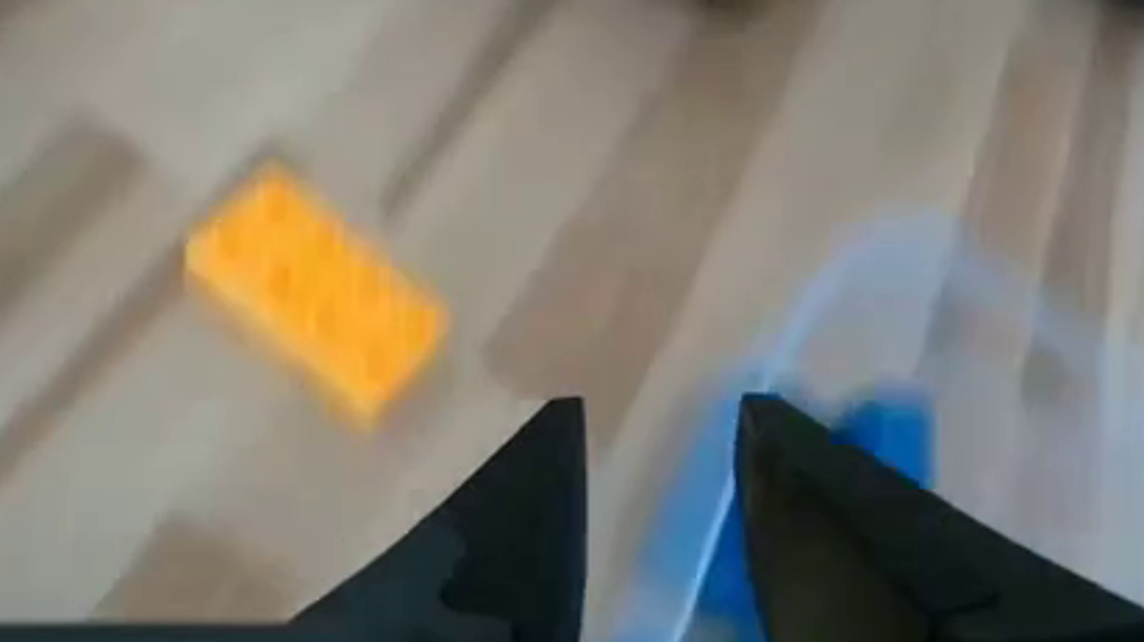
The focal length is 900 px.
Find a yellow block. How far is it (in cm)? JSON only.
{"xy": [281, 262], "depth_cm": 22.4}
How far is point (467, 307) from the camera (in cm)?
26.2
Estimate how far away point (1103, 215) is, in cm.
39.7
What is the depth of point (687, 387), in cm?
28.0
